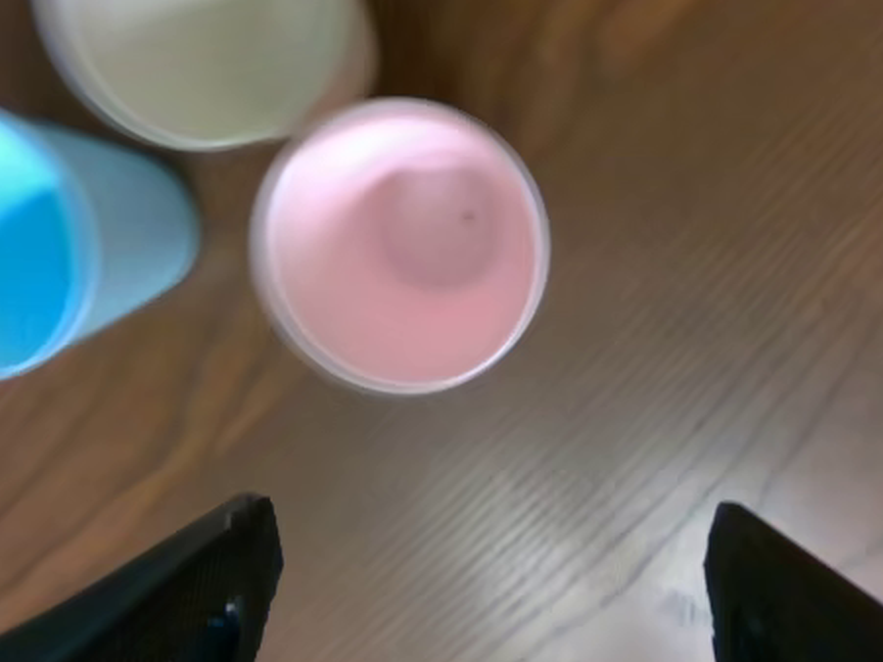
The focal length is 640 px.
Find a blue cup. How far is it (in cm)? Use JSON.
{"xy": [30, 226], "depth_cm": 23.0}
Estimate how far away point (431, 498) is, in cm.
27.2
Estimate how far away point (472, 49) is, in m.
0.233
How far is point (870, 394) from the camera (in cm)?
25.1
